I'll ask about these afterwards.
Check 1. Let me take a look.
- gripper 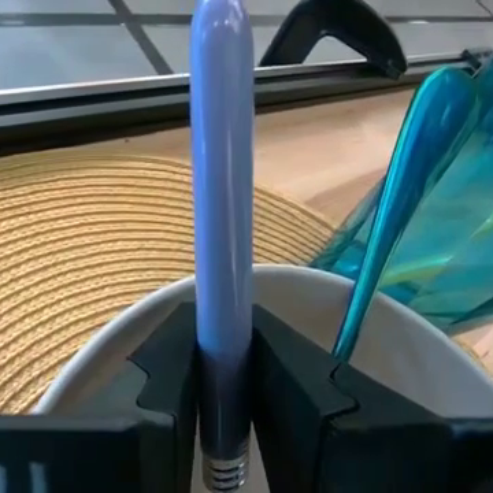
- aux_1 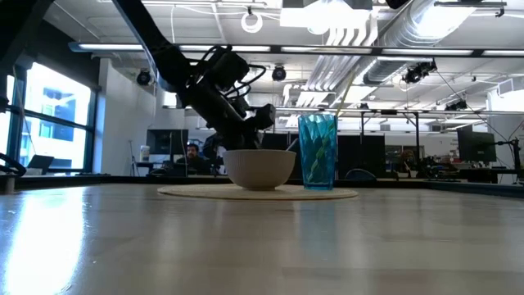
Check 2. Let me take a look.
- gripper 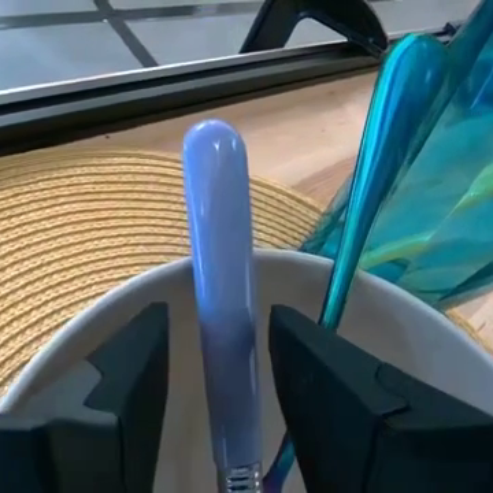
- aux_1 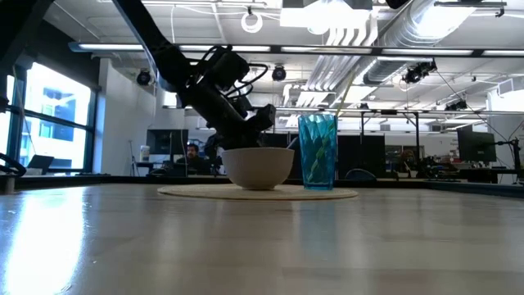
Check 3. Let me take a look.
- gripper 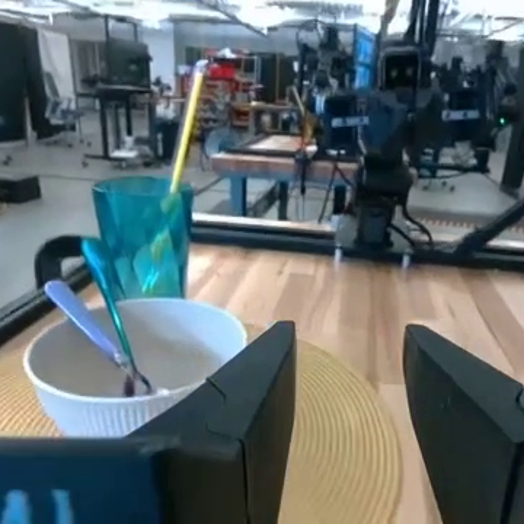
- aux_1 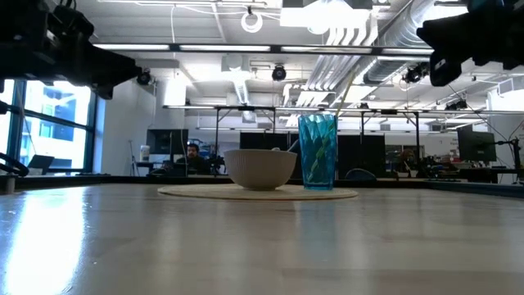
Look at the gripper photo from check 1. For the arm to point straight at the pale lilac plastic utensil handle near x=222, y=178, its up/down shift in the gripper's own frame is 42 mm up.
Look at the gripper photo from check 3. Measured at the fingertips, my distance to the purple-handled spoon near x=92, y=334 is 313 mm.
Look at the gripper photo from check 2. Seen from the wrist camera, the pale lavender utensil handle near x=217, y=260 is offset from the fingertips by 4 mm left.
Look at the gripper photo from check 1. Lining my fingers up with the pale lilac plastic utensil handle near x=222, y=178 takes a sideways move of 4 mm left.
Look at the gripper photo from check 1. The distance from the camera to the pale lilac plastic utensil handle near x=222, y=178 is 73 mm.
